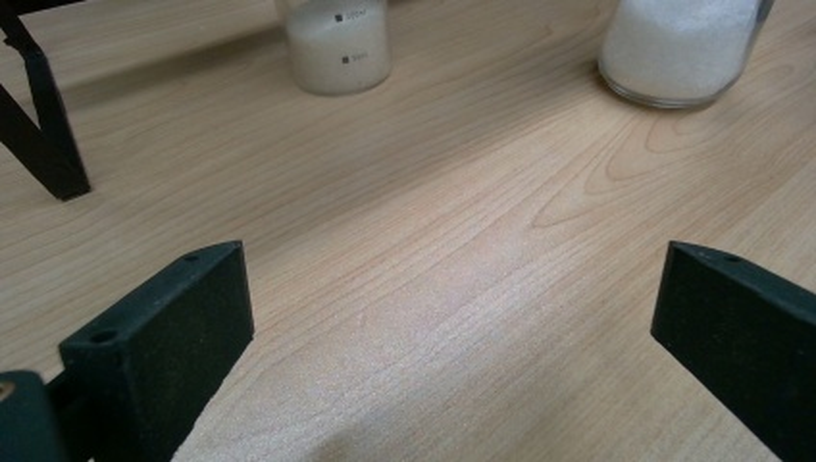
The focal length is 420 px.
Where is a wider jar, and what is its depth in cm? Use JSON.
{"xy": [680, 49], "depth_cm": 26.7}
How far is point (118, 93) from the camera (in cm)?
34.1
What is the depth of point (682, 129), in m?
0.275
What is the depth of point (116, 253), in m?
0.223
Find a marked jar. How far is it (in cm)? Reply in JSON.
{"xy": [335, 45], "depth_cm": 30.4}
